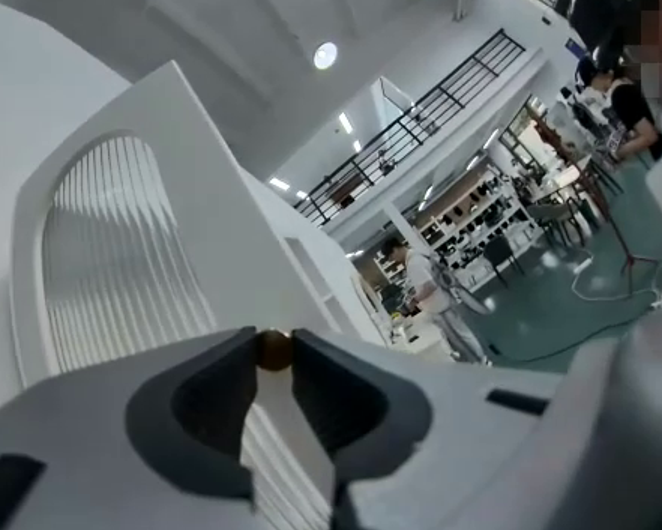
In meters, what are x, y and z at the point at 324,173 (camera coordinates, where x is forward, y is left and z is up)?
(6.312, 0.110, 2.669)

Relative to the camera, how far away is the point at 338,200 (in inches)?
207.80

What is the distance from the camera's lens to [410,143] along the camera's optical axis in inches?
174.48

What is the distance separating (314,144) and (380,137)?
172.2cm

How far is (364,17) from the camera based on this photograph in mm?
3231

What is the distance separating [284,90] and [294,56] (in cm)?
82.2

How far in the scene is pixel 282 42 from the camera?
303.1cm

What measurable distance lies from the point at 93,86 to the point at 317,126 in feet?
18.426

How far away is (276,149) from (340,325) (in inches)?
220.45

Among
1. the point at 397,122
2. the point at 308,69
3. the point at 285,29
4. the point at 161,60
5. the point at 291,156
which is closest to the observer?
the point at 161,60

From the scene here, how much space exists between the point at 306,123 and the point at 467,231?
4601 mm

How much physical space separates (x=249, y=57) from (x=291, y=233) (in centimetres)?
400.7

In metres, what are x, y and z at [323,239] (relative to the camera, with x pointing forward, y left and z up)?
(2.587, 0.081, 0.287)

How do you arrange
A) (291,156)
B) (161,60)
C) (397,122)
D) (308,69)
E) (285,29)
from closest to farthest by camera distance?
1. (161,60)
2. (285,29)
3. (308,69)
4. (397,122)
5. (291,156)

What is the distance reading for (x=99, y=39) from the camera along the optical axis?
3.535 feet

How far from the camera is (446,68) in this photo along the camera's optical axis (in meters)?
4.047

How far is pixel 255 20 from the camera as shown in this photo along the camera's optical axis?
238.0 centimetres

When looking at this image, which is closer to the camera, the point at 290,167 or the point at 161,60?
the point at 161,60

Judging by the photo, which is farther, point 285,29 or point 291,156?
point 291,156

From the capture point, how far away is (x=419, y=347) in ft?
7.057

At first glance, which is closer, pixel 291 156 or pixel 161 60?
pixel 161 60

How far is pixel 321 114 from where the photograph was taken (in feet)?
16.825

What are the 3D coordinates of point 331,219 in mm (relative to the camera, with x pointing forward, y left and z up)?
(4991, -17, 989)
